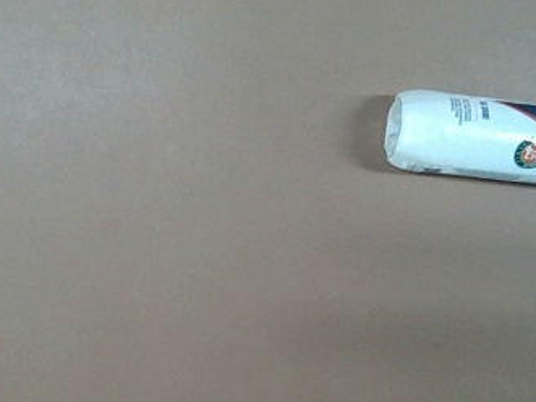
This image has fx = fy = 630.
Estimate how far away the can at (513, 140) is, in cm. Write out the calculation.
Physical span ~ 7.0 cm
Endpoints: (509, 180), (518, 102)
Span in pixels = sqrt((518 - 509)**2 + (180 - 102)**2) = 79 px
Depth = focal length * physical span / span in pixels = 630 * 7.0 / 79 = 55.8 cm
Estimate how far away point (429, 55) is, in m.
0.616
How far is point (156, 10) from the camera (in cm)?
61.8
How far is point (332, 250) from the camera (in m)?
0.646
